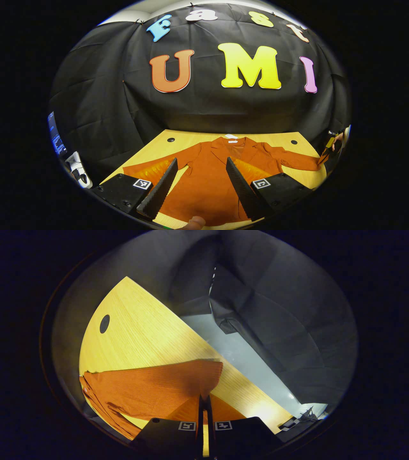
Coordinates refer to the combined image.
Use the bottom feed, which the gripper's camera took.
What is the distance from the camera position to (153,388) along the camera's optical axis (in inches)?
5.55

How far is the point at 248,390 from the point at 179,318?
16.0 centimetres

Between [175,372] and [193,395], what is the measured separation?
0.05m

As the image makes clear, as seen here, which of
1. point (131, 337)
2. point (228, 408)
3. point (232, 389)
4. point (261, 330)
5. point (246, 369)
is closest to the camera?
point (228, 408)

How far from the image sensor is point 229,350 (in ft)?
2.69

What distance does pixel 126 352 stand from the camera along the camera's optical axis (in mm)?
151

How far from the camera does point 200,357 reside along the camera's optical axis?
0.14 meters

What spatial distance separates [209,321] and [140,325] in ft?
2.40

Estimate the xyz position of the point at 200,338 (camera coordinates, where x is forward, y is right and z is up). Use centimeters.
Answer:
(14.3, -0.8, 1.4)

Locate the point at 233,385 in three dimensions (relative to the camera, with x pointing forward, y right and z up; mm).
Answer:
(132, 40, -61)

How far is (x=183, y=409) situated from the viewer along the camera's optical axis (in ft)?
0.30

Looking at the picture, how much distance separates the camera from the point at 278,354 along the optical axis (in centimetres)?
52.1

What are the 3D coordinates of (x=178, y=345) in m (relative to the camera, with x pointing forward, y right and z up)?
(0.144, -0.040, 0.003)

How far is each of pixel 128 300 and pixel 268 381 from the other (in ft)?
3.50

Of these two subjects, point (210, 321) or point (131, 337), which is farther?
point (210, 321)

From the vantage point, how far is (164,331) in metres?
0.15

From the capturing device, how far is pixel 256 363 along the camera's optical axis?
0.79 meters

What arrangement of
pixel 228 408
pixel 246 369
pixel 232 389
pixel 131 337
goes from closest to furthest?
1. pixel 228 408
2. pixel 232 389
3. pixel 131 337
4. pixel 246 369

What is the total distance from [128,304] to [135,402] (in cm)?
23.8

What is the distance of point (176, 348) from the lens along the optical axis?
144 mm

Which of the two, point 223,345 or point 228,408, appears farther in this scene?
point 223,345

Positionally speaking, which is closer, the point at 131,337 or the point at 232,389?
the point at 232,389

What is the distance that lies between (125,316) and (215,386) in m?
0.22
